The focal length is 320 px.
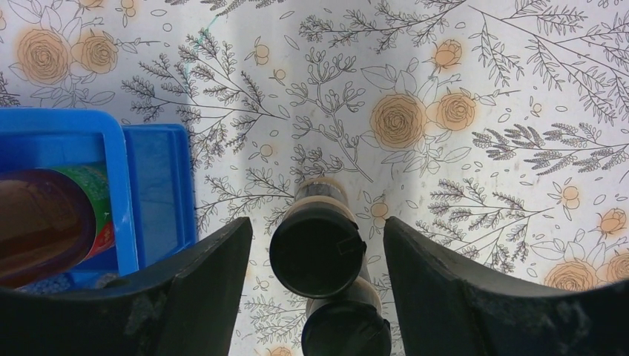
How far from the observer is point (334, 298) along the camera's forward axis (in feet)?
0.477

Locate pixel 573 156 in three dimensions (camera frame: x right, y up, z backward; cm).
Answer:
(18.3, 1.8, -22.6)

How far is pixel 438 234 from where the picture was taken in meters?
0.240

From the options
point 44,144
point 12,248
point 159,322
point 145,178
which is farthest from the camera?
point 44,144

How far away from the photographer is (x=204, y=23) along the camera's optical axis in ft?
0.731

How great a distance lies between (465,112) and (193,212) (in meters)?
0.211

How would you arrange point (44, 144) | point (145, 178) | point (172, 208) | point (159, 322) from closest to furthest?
point (159, 322)
point (145, 178)
point (172, 208)
point (44, 144)

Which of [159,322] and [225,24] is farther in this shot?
[225,24]

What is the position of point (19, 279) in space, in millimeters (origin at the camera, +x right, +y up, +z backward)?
(-121, -40, -129)

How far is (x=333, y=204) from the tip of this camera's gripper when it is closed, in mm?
11

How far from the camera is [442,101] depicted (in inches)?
8.84

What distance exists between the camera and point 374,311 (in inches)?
5.57

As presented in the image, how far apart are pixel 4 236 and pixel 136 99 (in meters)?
0.141

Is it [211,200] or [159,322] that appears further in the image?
[211,200]

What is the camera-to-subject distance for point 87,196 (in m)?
0.155

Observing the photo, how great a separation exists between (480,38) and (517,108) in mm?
55

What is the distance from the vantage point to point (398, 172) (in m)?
0.234

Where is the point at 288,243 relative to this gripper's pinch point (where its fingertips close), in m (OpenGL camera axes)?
(-0.012, -0.008, 0.013)

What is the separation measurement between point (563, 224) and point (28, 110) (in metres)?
0.336

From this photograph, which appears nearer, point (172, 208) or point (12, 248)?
point (12, 248)

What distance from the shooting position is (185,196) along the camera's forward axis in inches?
9.09

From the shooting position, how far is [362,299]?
14.5 cm

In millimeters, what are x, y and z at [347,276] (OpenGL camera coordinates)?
(13, -41, -137)

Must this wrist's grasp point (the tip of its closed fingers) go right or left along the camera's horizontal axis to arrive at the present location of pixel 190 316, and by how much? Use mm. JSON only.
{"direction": "left", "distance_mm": 31}

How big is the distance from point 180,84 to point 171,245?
4.48 inches

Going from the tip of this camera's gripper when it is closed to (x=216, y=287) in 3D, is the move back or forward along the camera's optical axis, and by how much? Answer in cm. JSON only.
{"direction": "back", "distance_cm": 4.9}

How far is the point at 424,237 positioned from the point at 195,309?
76 millimetres
